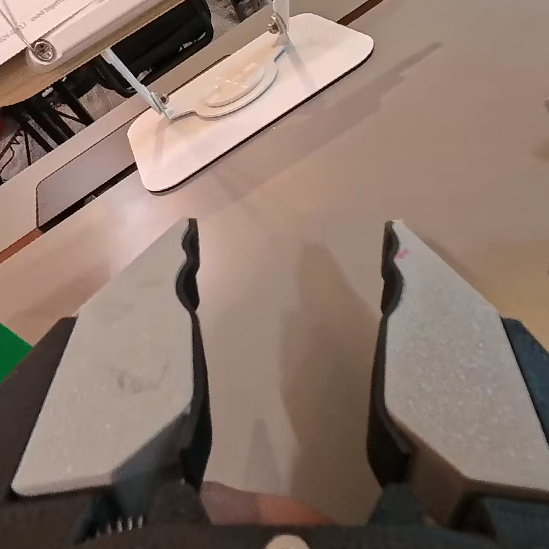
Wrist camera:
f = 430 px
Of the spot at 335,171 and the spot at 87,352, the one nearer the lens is the spot at 87,352.
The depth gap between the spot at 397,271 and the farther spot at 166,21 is one hundred sixty centimetres.
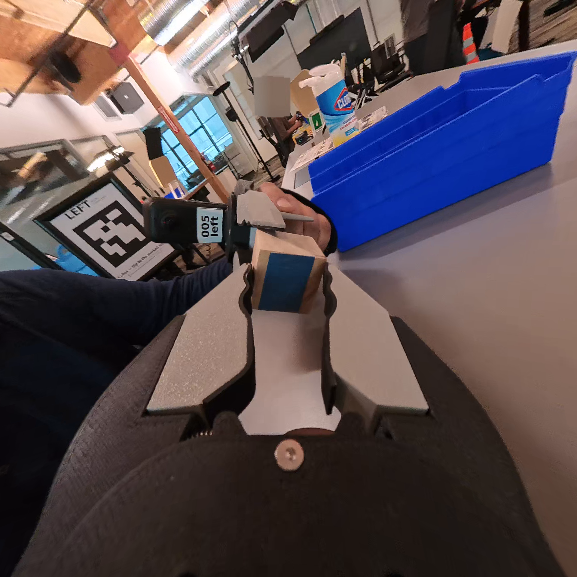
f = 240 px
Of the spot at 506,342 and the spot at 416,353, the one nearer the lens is the spot at 416,353.
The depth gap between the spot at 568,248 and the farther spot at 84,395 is twelve centimetres.
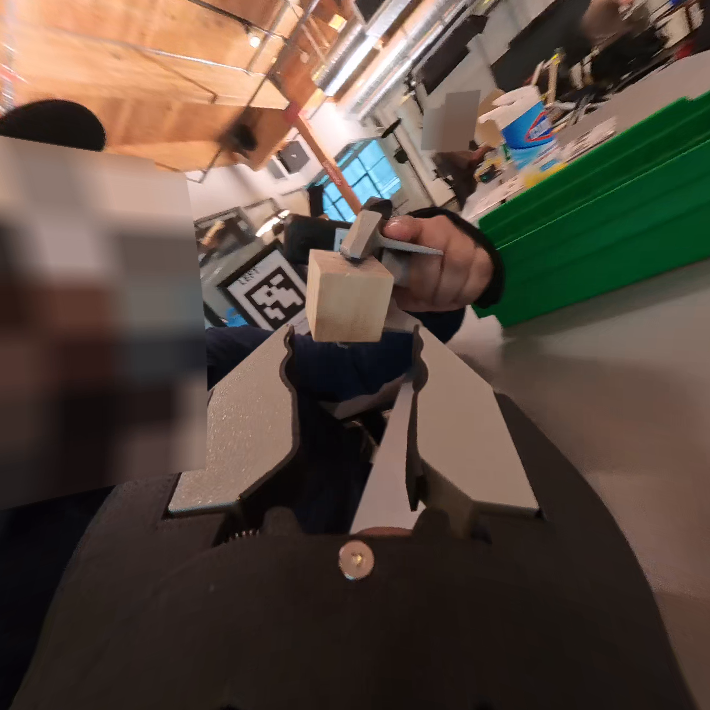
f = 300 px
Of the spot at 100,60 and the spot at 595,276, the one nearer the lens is the spot at 595,276.
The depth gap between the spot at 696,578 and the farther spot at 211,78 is three hundred twenty-six centimetres.
